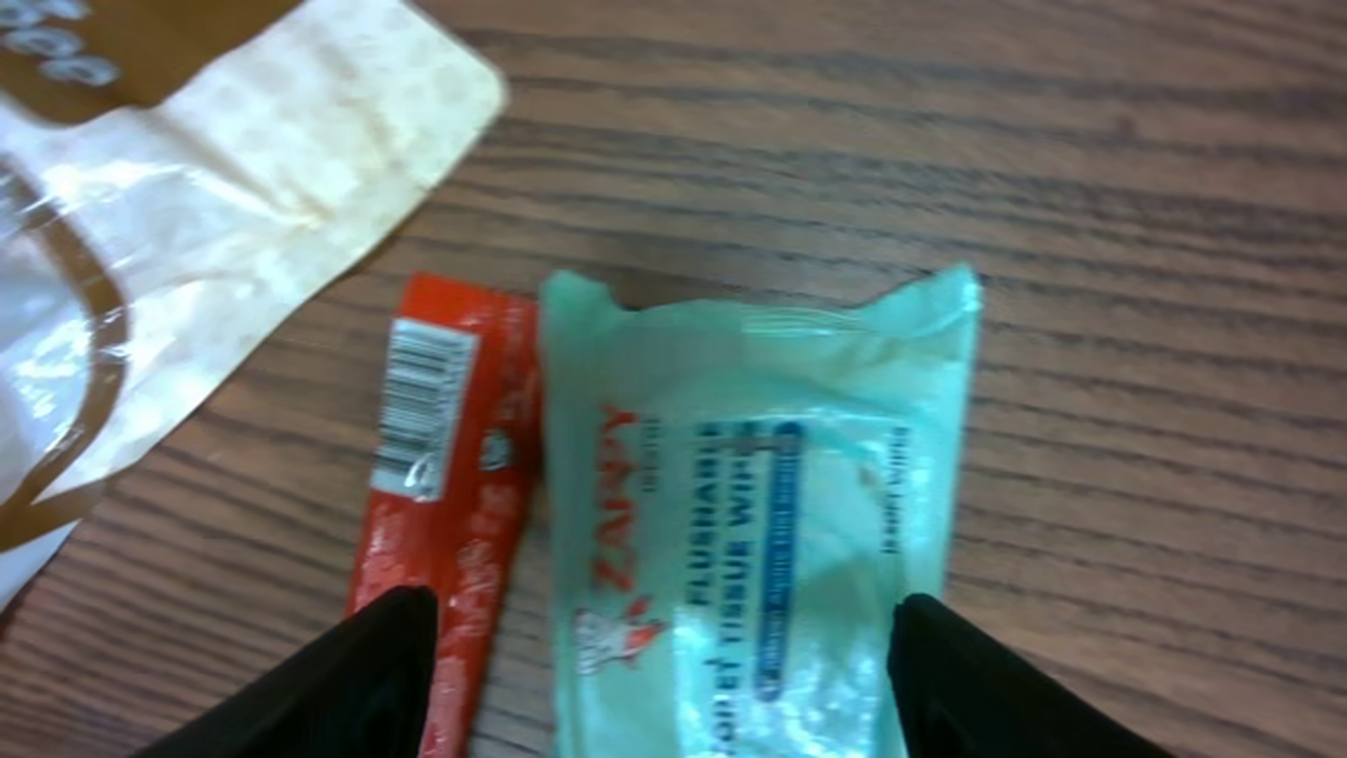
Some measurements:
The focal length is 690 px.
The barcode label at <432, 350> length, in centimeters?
Best guess, 3.2 centimeters.

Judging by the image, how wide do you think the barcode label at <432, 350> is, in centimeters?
Looks like 1.4 centimeters.

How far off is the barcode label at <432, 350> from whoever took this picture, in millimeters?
Approximately 130 millimeters.

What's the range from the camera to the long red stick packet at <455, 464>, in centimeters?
Around 12.8 centimeters.

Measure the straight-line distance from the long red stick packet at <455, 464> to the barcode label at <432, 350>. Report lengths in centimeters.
I'd say 2.2 centimeters.

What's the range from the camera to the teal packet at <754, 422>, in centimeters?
It's 10.9 centimeters away.

